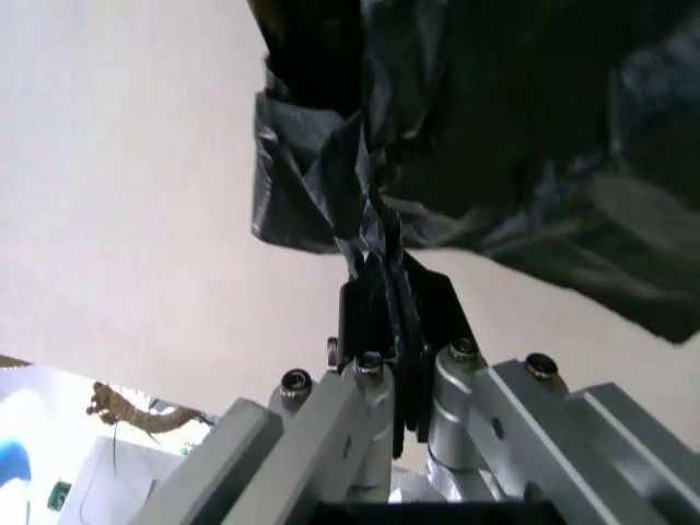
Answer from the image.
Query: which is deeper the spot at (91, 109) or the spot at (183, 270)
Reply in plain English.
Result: The more distant is the spot at (183, 270).
